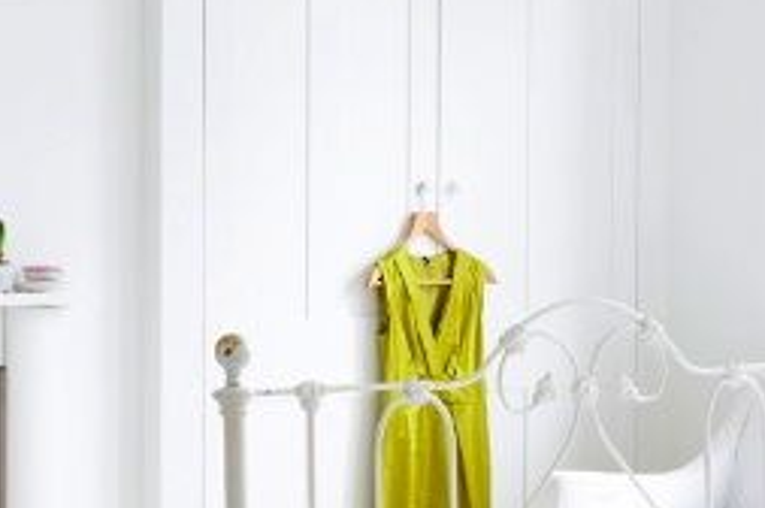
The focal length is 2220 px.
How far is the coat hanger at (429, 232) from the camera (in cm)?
558.2
